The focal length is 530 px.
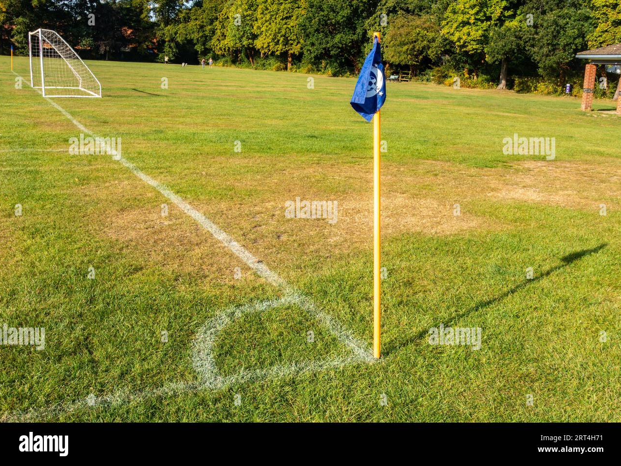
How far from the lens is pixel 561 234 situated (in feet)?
24.1

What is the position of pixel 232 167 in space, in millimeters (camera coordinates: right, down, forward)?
(-1582, -1319, 10713)

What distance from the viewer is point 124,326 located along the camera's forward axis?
172 inches

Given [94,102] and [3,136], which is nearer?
[3,136]

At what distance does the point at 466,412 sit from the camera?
3430mm

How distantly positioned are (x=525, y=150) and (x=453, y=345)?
39.3 ft

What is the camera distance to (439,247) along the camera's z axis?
6.63 metres

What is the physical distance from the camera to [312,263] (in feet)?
19.5

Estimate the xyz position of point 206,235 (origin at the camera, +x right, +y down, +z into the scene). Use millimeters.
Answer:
(-1338, 28, 6775)

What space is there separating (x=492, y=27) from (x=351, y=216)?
45.6 m

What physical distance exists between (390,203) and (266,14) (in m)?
77.9

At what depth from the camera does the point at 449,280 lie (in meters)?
5.57

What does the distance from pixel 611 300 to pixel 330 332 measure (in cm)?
290

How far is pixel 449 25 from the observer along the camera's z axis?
164 feet

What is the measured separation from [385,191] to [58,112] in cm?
1287

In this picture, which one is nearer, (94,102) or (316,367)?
(316,367)

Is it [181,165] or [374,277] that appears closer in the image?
[374,277]

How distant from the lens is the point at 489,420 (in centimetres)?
337

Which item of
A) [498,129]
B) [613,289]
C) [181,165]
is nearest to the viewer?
[613,289]

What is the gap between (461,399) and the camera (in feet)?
11.7

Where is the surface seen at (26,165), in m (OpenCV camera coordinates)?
(-5.28, -1.24, 9.82)

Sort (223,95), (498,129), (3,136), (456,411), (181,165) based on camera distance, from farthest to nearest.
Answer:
(223,95), (498,129), (3,136), (181,165), (456,411)

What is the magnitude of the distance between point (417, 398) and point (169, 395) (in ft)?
5.46
